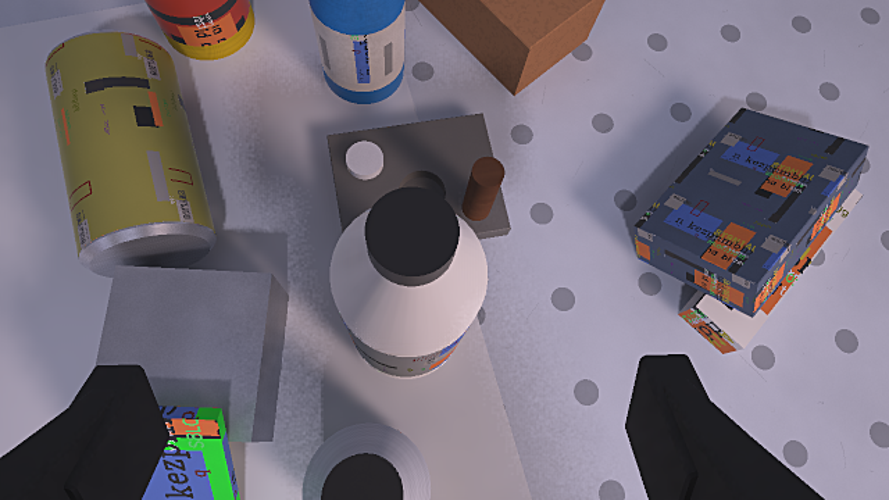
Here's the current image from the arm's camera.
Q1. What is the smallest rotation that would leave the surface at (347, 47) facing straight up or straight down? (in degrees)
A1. 90

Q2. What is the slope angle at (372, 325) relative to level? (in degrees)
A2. 61

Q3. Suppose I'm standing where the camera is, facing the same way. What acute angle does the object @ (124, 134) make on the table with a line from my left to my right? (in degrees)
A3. 71

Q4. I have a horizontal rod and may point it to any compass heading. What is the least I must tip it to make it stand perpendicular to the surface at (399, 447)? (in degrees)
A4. 32

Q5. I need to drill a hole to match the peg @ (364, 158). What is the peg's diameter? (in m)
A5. 0.022

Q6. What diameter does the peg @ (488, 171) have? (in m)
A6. 0.017

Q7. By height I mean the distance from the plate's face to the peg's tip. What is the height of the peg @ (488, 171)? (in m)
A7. 0.052

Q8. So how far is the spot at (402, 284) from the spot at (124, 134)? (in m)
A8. 0.194

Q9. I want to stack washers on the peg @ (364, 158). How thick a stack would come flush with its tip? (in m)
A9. 0.006

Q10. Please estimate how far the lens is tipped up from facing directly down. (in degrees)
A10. 18

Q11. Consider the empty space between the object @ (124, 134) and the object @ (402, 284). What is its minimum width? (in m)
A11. 0.081

